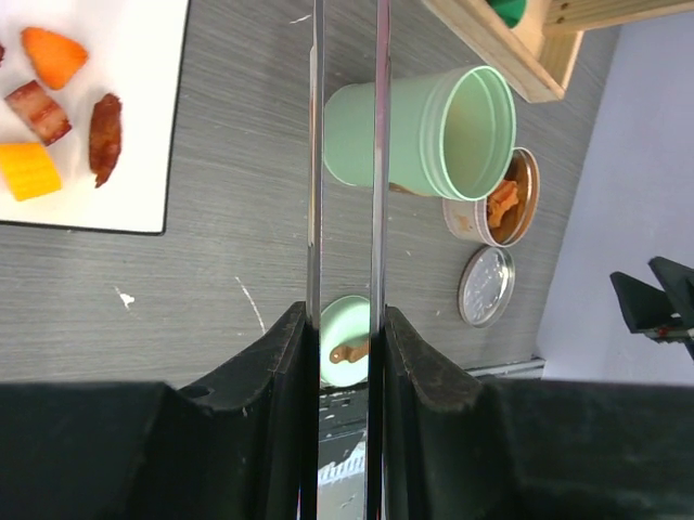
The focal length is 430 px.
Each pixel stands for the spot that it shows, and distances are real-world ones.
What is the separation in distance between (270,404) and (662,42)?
102.8cm

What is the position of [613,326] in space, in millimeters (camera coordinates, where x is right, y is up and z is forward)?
(517, -126, 820)

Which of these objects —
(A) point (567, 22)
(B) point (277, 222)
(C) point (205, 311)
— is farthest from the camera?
(A) point (567, 22)

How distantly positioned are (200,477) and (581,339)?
3.156 ft

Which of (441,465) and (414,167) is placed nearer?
(441,465)

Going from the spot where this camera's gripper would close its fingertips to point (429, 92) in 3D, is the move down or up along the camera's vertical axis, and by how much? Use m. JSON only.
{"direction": "up", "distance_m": 0.147}

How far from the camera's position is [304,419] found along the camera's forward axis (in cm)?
12.0

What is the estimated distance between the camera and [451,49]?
0.524 m

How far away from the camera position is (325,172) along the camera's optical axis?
445 mm

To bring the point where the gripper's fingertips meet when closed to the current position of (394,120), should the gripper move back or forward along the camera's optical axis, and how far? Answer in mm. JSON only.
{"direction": "forward", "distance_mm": 196}

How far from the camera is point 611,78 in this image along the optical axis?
841 millimetres

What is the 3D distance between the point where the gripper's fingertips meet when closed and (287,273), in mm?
299

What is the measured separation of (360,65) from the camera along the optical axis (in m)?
0.443

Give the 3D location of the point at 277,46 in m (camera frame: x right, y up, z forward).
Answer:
(-0.063, 0.195, 0.381)

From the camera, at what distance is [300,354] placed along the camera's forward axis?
0.360 ft

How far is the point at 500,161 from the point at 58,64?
0.344 m

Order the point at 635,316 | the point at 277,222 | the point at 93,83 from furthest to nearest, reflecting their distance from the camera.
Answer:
the point at 635,316
the point at 277,222
the point at 93,83

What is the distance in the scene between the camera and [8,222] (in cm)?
27.3

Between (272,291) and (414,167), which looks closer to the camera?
(414,167)

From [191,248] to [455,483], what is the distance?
1.167ft

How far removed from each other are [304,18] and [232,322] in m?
0.294

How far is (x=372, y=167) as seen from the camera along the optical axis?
0.389 m

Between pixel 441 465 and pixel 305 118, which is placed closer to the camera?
pixel 441 465

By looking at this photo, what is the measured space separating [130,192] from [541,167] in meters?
0.657

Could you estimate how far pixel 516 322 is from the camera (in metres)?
0.795

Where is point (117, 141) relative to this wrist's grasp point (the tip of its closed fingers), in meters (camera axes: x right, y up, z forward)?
(-0.158, 0.101, 0.144)

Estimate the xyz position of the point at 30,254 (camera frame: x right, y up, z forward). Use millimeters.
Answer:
(-225, 6, 298)
